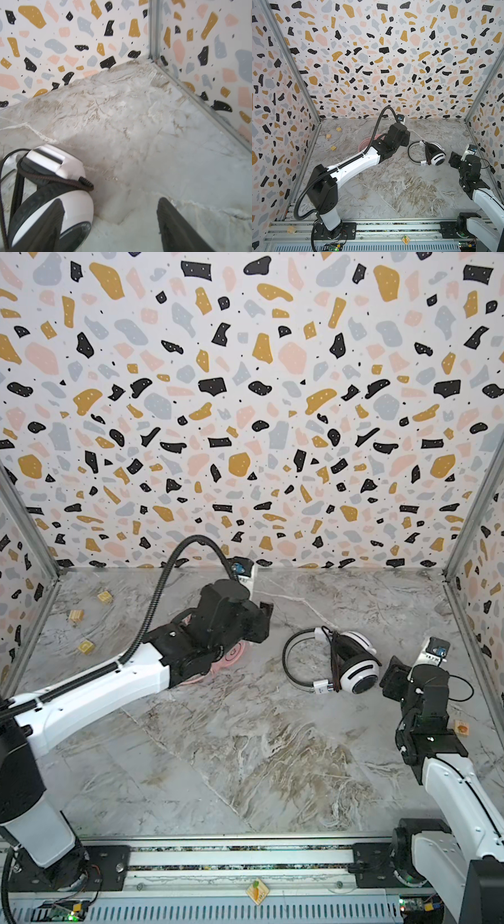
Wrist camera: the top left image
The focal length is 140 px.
Lining my fingers up with the white ear cup at pixel (69, 203) takes a sideways move of 0.045 meters to the left.
In the pointing direction, the distance still to close between the jaws and the white ear cup at pixel (69, 203) is 0.044 meters.
